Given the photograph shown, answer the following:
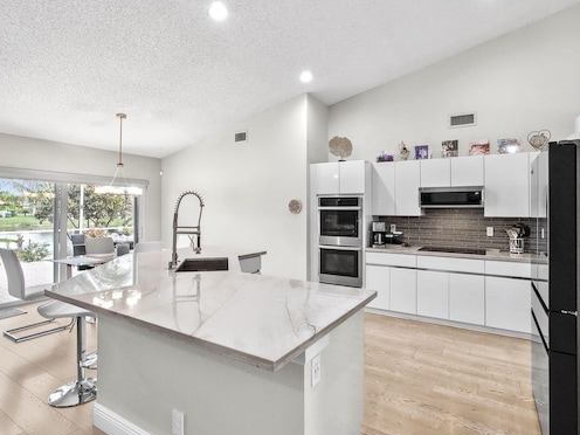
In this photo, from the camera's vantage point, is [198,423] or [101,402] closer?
[198,423]

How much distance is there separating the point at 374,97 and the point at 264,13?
2315 mm

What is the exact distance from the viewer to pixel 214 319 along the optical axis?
54.1 inches

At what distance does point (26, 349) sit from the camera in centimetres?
344

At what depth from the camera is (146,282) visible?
6.88ft

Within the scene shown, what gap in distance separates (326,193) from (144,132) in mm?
2969

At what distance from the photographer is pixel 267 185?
5210 mm

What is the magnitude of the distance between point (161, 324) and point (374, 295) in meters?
1.01

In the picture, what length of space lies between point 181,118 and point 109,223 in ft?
7.99

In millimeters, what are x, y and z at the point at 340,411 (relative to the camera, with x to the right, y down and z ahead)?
(253, 949, 1665)

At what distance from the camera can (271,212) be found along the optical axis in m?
5.17

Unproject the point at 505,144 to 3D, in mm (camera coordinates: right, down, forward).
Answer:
(2563, -867, 3885)

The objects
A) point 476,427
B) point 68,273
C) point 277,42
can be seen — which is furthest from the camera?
point 68,273

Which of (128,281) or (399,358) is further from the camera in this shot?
(399,358)

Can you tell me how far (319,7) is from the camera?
10.5 feet

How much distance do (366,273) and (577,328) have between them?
2.84 metres

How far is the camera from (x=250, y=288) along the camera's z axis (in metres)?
1.90

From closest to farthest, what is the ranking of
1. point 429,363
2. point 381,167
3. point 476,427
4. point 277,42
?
point 476,427
point 429,363
point 277,42
point 381,167

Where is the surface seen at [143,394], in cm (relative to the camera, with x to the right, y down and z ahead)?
(-77, 94, 186)

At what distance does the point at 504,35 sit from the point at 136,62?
4.29m

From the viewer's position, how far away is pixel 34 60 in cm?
333

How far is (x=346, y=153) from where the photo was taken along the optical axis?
16.1 ft

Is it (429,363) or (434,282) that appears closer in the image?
(429,363)
